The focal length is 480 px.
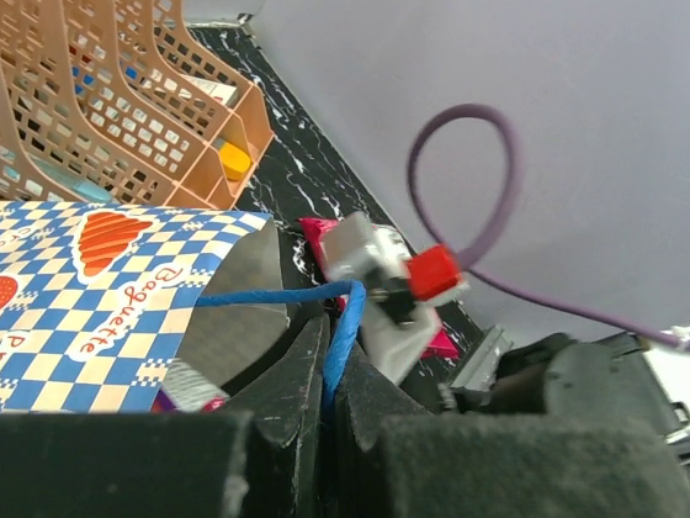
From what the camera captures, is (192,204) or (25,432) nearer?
(25,432)

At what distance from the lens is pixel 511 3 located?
68.0 centimetres

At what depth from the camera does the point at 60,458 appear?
0.031 m

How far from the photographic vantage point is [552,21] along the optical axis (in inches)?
25.89

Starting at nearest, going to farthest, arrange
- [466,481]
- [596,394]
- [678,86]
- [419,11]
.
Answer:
[466,481] → [596,394] → [678,86] → [419,11]

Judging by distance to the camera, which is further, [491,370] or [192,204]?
[491,370]

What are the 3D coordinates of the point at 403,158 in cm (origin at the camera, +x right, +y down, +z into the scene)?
(10.2, -17.5, 85.1)

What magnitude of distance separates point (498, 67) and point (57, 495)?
78.5 centimetres

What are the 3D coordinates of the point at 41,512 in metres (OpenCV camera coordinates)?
(-0.019, 0.016, 0.029)

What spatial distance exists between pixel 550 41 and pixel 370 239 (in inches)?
24.16

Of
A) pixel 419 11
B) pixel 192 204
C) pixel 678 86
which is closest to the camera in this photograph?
pixel 192 204

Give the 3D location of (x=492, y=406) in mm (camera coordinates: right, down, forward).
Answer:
(70, 70, 227)

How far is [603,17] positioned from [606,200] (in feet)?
0.786

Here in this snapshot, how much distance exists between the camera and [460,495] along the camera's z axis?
3.0 centimetres

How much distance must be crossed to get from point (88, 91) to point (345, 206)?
1.326 ft

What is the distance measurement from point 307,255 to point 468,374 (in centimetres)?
32.1

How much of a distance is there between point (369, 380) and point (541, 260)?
0.752m

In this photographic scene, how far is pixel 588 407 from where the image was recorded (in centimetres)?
18.9

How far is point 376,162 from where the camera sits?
885mm

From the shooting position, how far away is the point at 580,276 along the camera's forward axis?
75.5 centimetres

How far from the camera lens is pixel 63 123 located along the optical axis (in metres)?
0.470

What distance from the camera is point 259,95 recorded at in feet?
2.212

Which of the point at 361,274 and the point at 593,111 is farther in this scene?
the point at 593,111
